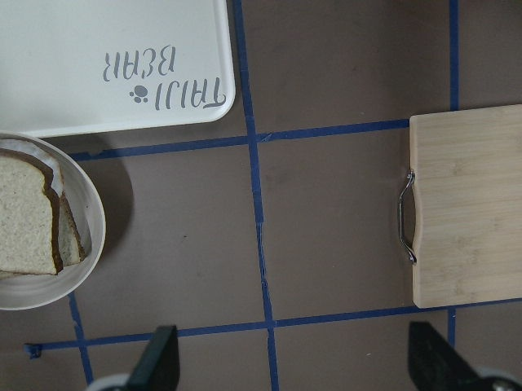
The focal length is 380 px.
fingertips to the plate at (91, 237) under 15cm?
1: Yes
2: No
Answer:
2
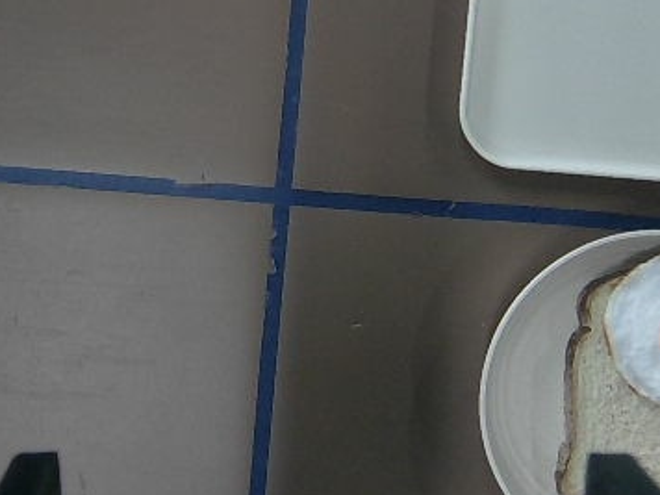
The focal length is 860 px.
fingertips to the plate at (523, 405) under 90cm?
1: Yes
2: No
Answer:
1
